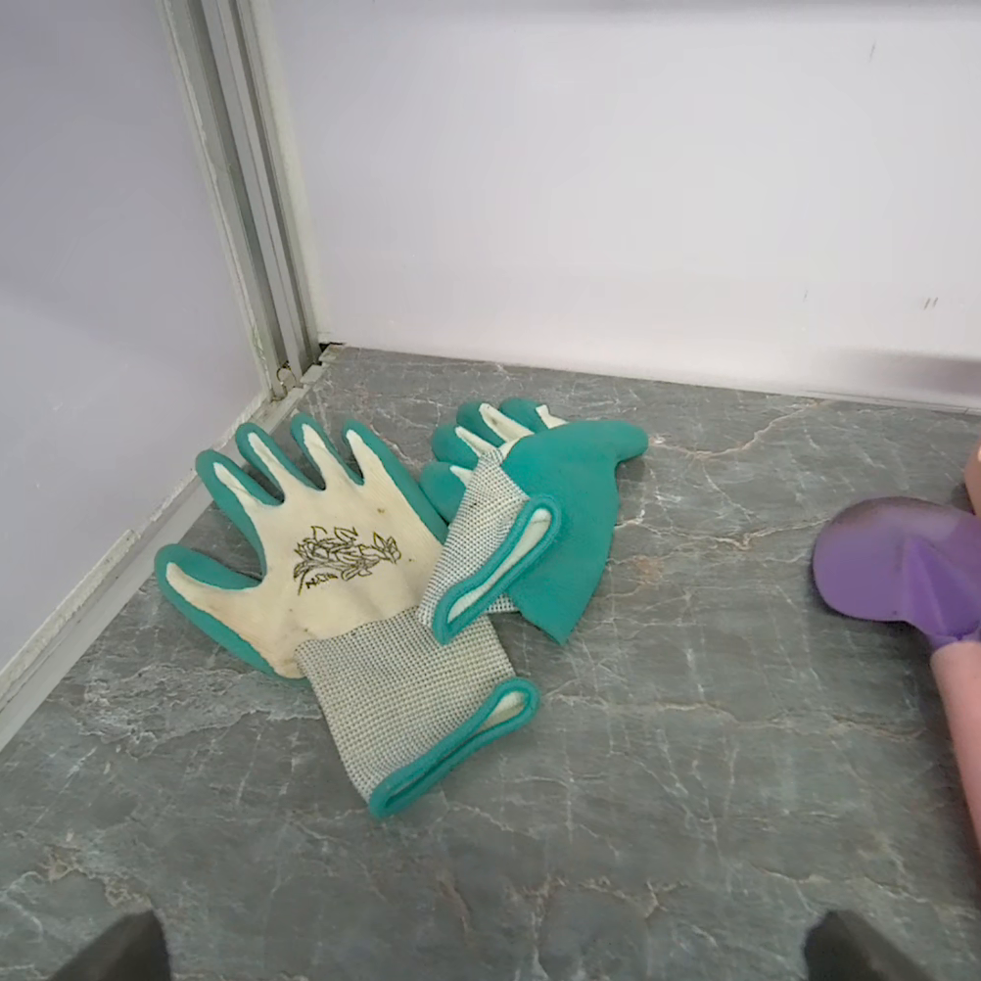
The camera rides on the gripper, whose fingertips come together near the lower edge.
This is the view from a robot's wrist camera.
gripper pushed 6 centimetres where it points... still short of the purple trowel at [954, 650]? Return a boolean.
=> true
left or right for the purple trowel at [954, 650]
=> right
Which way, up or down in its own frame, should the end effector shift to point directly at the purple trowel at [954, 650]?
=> down
